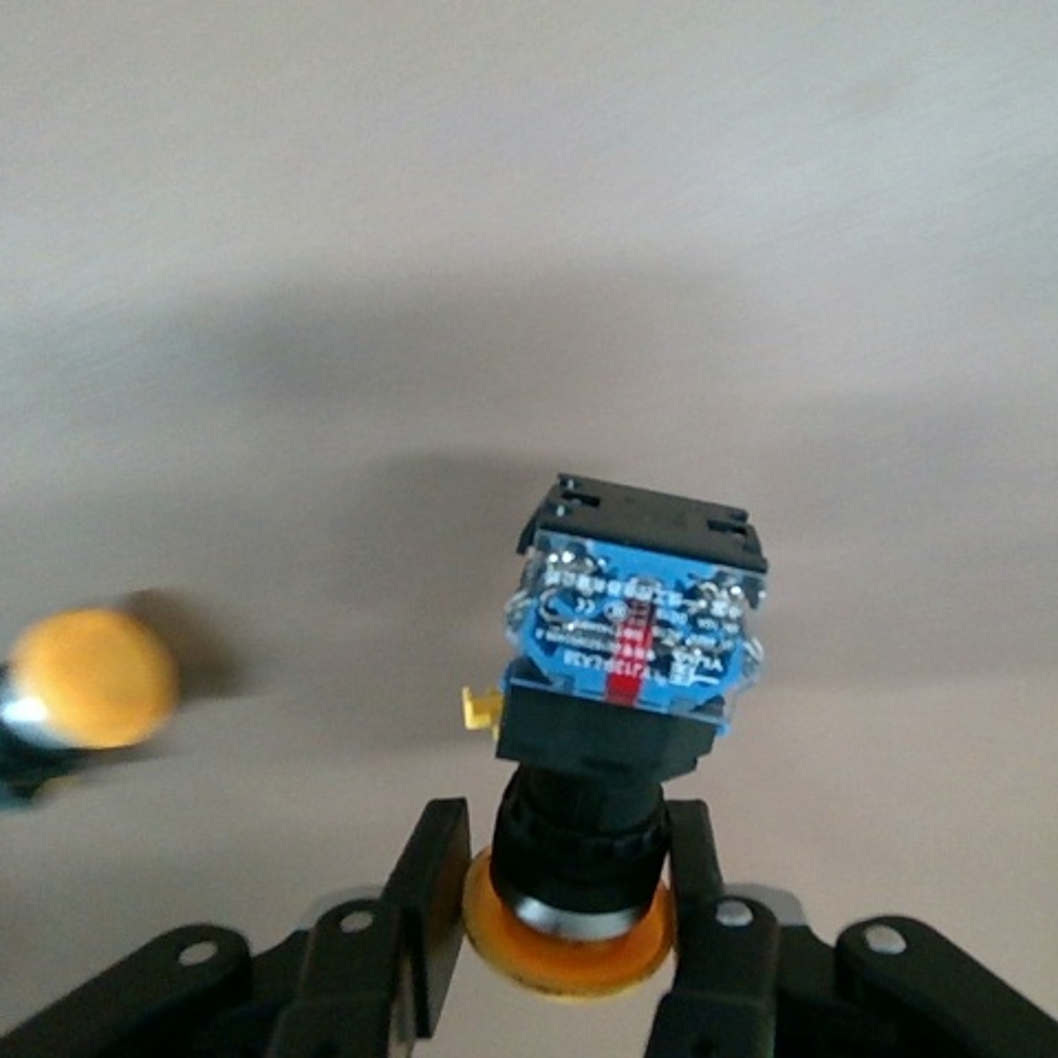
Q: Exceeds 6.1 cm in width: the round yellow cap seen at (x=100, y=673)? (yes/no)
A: no
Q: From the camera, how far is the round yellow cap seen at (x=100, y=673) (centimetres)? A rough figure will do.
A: It's 21 cm away.
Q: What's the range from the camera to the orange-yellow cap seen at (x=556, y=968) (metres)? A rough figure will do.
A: Approximately 0.13 m.
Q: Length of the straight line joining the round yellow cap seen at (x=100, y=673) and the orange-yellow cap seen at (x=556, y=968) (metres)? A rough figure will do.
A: I get 0.15 m.
